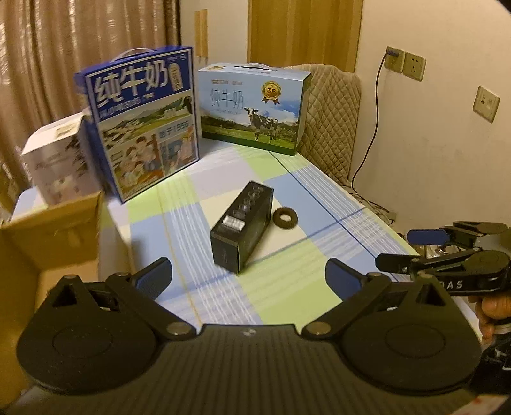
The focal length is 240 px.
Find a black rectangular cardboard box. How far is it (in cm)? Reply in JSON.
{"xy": [243, 223], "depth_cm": 32.4}
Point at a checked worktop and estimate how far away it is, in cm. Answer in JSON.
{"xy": [287, 287], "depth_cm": 33.5}
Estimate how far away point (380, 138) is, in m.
0.857
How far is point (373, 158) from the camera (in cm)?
92.6
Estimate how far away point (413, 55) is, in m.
0.568
